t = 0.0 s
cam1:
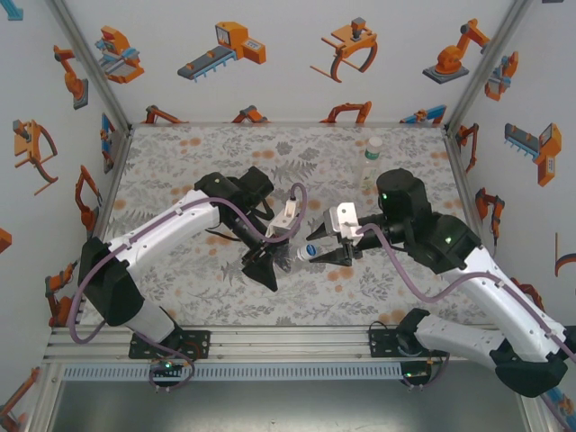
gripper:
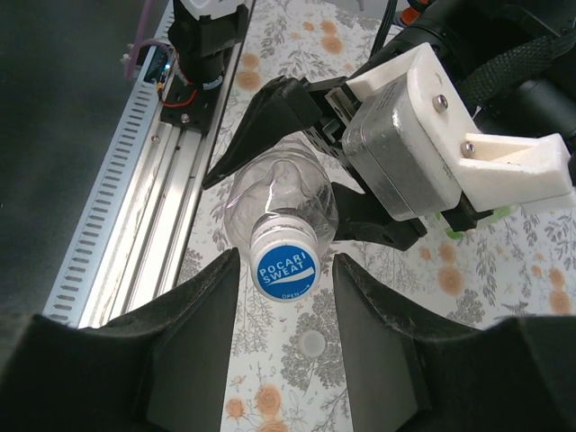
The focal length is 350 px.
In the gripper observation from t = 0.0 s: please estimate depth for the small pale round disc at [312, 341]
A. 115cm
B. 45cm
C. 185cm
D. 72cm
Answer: B
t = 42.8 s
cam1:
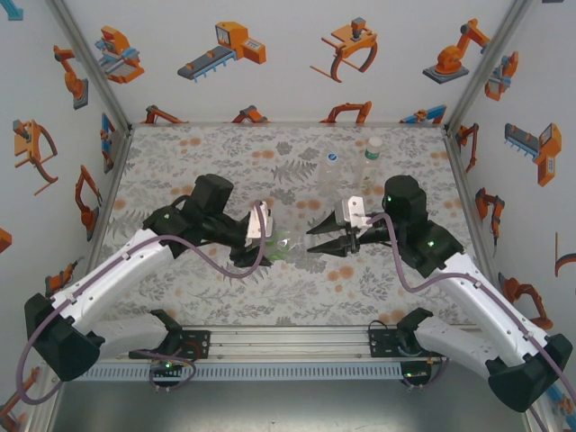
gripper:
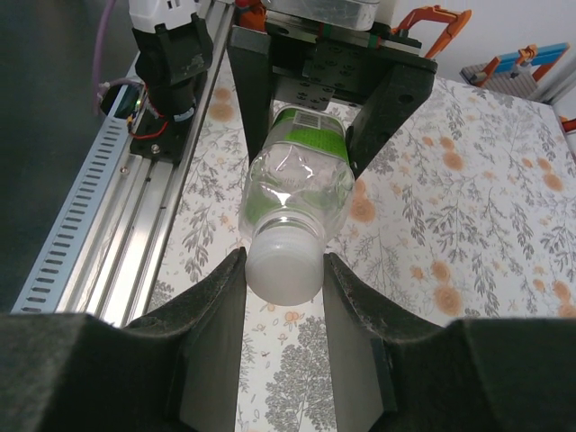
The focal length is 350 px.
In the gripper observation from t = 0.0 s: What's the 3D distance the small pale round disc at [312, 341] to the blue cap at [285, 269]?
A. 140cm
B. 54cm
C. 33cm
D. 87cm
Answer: C
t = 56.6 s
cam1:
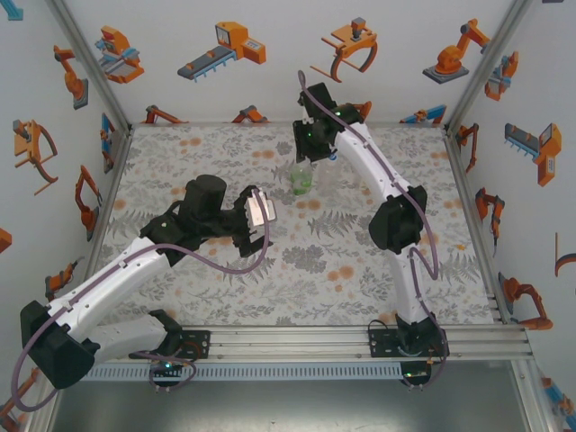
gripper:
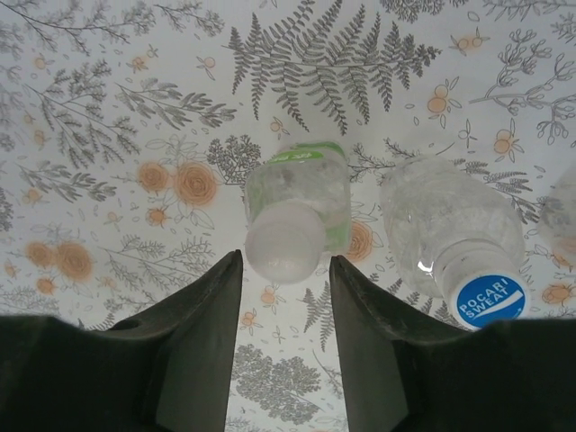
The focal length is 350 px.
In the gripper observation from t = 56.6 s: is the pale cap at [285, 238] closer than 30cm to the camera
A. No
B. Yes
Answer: B
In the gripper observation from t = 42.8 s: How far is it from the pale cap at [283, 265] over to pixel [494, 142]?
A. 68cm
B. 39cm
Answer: A
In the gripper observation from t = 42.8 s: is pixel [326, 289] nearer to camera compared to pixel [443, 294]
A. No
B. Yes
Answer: B
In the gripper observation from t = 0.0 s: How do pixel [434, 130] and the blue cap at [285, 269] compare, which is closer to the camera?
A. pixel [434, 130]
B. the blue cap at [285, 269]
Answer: A
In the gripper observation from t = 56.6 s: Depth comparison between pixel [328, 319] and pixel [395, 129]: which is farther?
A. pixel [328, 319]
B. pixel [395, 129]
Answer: A
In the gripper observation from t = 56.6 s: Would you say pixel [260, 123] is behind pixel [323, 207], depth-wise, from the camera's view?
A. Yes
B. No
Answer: A
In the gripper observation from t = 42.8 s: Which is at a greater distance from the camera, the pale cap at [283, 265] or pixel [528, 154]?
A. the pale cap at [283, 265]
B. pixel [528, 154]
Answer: B
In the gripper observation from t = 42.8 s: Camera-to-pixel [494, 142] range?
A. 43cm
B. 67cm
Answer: B
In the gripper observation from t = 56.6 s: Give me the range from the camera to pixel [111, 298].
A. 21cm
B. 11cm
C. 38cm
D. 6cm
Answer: C
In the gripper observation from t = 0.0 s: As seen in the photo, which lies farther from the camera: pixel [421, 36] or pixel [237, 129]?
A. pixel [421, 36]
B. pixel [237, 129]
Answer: B
